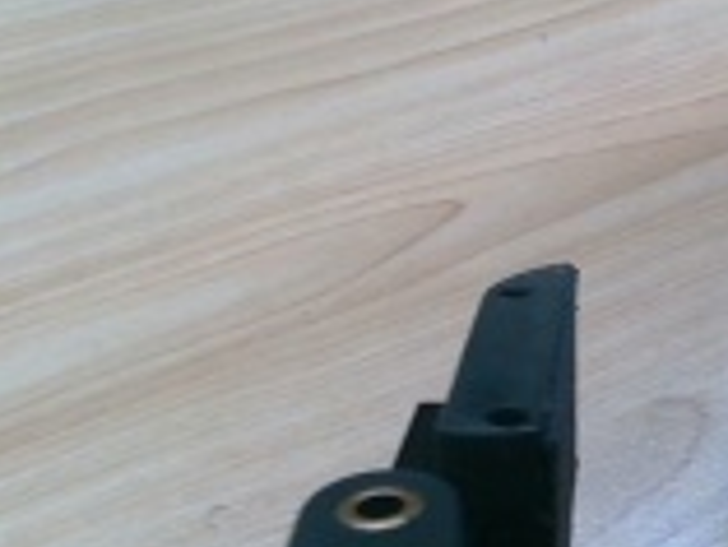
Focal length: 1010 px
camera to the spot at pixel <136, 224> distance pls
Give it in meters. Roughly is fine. approx. 0.21 m
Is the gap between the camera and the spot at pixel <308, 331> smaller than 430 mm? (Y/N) Y
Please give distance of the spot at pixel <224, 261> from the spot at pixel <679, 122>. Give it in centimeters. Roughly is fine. approx. 10 cm
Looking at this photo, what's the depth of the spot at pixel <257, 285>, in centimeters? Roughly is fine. approx. 19 cm
